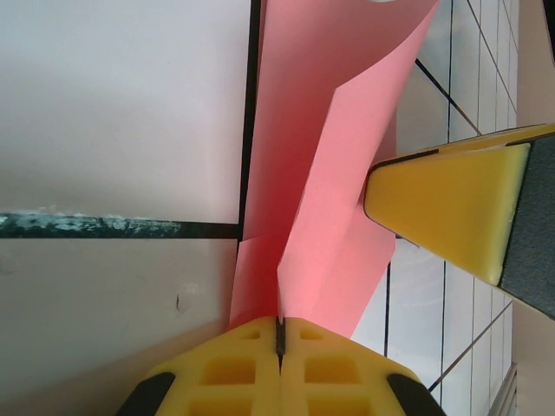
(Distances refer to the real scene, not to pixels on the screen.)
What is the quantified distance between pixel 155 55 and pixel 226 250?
4.8 cm

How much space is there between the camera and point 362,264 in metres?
0.141

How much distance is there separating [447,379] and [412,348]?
88mm

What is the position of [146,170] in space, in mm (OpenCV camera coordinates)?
(-27, -8, 72)

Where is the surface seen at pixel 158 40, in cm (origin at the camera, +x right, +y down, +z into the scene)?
(-2.6, -3.7, 7.4)

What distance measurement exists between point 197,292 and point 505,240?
7.7 cm

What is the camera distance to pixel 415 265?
0.199 metres

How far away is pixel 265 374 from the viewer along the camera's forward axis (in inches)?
2.52

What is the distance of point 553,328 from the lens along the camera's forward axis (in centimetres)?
54.9

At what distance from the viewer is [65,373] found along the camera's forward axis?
0.200 feet

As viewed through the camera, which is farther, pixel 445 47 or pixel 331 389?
pixel 445 47

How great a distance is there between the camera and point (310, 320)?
112mm

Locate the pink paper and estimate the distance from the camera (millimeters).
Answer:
(322, 217), 96 millimeters

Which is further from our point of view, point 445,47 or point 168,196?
point 445,47

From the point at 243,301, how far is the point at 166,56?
0.063 m

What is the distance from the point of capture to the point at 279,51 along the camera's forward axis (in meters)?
0.099

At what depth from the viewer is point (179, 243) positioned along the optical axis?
0.258ft

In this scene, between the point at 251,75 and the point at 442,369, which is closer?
the point at 251,75
